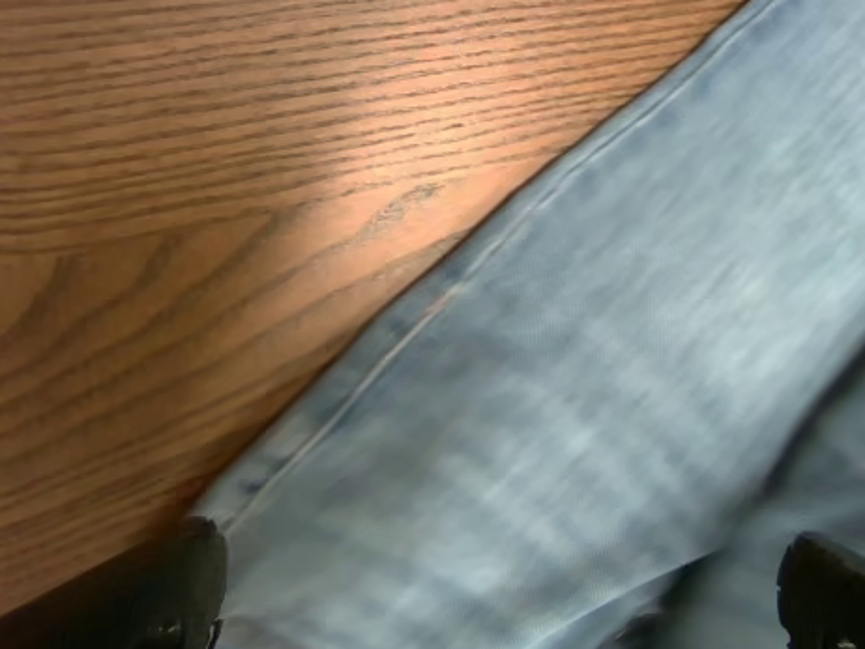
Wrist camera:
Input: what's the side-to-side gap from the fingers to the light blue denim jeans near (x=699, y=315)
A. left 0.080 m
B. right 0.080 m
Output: B
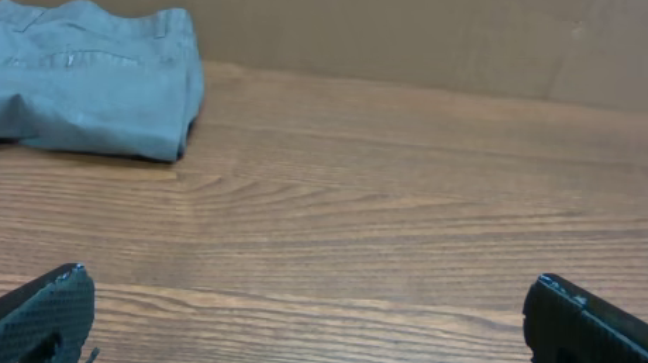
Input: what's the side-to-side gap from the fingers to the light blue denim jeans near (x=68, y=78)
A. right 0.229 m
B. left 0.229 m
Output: B
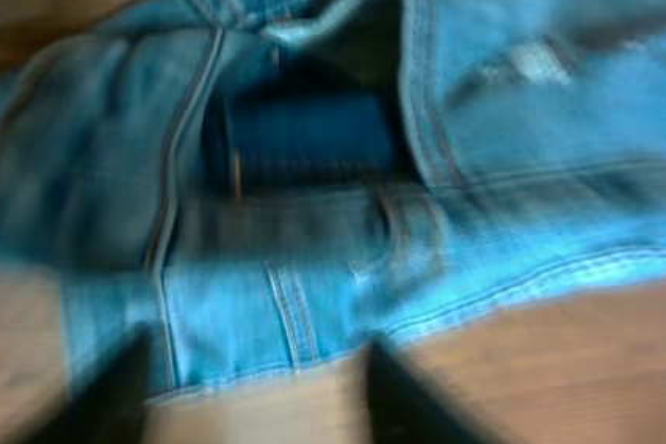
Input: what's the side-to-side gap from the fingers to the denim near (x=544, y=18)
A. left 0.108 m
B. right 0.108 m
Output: B
